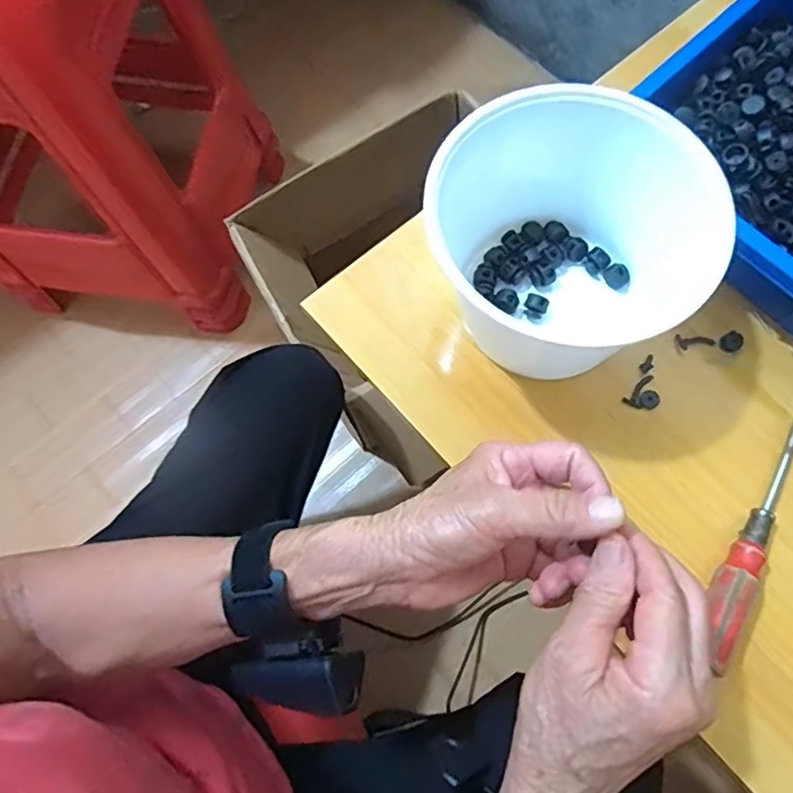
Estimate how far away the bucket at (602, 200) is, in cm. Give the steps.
Endpoints: (424, 227), (736, 227)
Physical size: about 20.3 cm
Apparent size = 736 - 424 = 312 px
Focal length: about 600 px
Distance from the camera = focal length * physical size / apparent size = 600 * 20.3 / 312 = 39.0 cm
